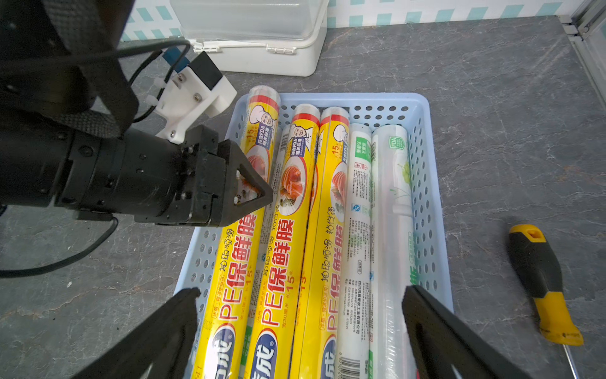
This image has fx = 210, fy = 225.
### What's the lateral misalignment of the screwdriver relative to the jaws?
A) right 251 millimetres B) left 251 millimetres
A)

### From the fingertips, how far forward (along the gripper axis) is the basket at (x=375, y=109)?
A) 141 millimetres B) 242 millimetres
B)

### Say whether the arm needs to shift left or right to align with the basket.
A) right B) left
A)

### From this vantage point, how far off is the screwdriver?
A) 65 millimetres B) 227 millimetres C) 121 millimetres
B)

### How far does the TCP still need to travel forward to reach the level of the plastic wrap at (x=394, y=274)?
A) 353 millimetres B) 101 millimetres C) 188 millimetres
B)

### In the left-right direction, how far is the plastic wrap at (x=394, y=274) from the fingers?
A) left 101 millimetres B) right 101 millimetres
B)

### In the eye-in-hand camera, how far vertically is the basket from the gripper's approach line?
A) down 44 millimetres B) up 44 millimetres
B)

